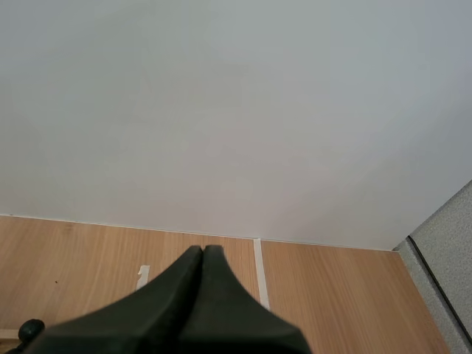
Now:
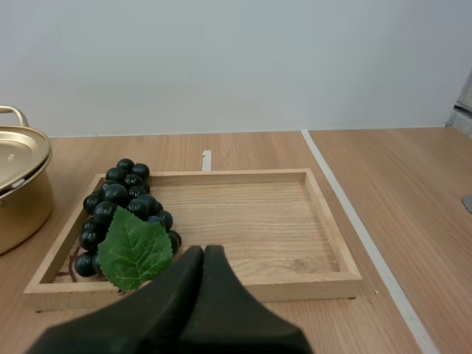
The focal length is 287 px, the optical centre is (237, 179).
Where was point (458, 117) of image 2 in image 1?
[405, 247]
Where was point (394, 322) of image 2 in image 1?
out of view
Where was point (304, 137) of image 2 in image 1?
[255, 252]
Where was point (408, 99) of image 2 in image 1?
[365, 229]
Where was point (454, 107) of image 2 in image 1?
[407, 237]
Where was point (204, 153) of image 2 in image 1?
[141, 270]
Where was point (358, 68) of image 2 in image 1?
[325, 202]
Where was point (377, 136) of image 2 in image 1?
[327, 259]
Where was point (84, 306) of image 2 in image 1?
out of view
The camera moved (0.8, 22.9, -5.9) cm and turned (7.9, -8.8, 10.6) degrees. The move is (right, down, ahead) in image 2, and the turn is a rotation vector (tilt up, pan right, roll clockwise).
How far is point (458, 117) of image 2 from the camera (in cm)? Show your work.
Same point in image 1: (405, 247)
Lens distortion: small
Corrected for the turn = (405, 247) rotated by (-7.9, 8.8, -10.6) degrees = (495, 259)
Parallax in y = 259 - 117 = 142 px
Pixels from centre = 259 - 179 = 80 px
Depth = (focal length × move down - pixels from centre × move ahead) / parallax = (287 × 22.9 - 80 × (-5.9)) / 142 = (6572.3 - (-472)) / 142 = 7044.3 / 142 = 49.6 cm
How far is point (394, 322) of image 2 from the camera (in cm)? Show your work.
Same point in image 1: out of view, so can't triangulate
Estimated depth ≈ 22.1 cm
